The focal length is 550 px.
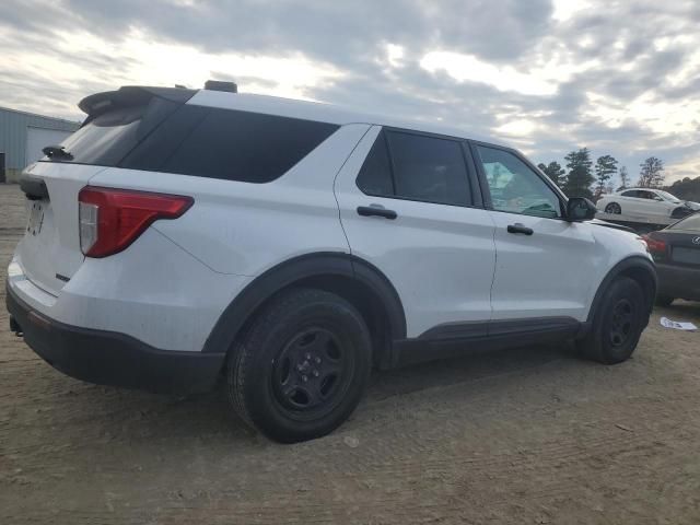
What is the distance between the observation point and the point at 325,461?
2.85m

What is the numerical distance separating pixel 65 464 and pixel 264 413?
3.19ft

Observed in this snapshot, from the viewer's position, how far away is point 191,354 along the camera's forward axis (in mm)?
2541

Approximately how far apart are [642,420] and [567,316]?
0.94 m

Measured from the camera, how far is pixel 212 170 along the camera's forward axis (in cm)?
266

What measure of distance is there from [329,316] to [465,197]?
4.48 feet

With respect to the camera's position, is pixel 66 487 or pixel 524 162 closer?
pixel 66 487

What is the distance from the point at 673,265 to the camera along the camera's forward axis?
283 inches

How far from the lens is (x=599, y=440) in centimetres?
331

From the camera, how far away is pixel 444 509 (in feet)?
8.23

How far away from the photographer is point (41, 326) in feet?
8.30

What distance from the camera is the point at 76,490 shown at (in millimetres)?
2447

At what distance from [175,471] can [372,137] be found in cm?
210

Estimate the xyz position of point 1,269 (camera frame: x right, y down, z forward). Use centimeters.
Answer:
(-443, 9, 698)

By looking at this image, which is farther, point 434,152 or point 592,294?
point 592,294

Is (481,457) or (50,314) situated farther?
(481,457)

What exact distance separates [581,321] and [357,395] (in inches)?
90.8

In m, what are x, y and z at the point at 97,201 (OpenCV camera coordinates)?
(-1.11, -0.27, 2.43)

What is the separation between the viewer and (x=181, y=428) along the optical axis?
308 cm

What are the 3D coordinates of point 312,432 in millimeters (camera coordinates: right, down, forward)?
(-206, 928, 2992)

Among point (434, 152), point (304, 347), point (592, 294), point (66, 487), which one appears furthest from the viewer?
point (592, 294)

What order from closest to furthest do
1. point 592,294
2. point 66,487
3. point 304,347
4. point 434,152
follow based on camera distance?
point 66,487, point 304,347, point 434,152, point 592,294

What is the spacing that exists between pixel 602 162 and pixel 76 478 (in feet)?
215
